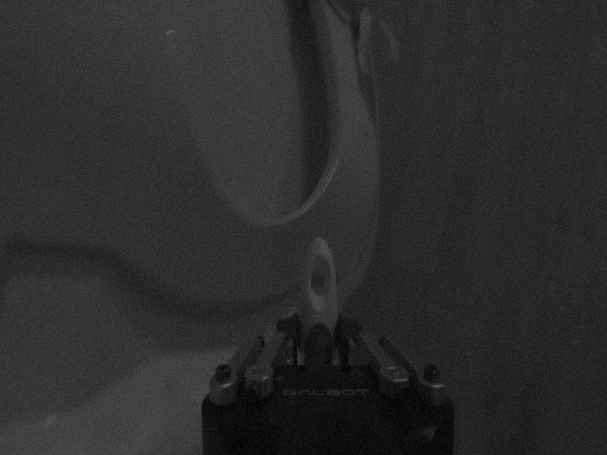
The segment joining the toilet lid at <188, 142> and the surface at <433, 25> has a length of 29 inches.
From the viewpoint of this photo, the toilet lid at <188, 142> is 9 inches away.
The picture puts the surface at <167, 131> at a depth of 8 inches.
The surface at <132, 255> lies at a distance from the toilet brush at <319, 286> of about 5 inches.
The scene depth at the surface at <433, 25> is 30 inches.
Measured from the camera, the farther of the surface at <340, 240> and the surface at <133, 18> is the surface at <340, 240>.
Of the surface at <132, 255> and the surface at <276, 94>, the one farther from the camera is the surface at <276, 94>.
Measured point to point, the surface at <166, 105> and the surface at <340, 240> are 9 inches apart.
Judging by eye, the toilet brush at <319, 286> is 8 inches from the camera.
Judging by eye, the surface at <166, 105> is 8 inches from the camera.
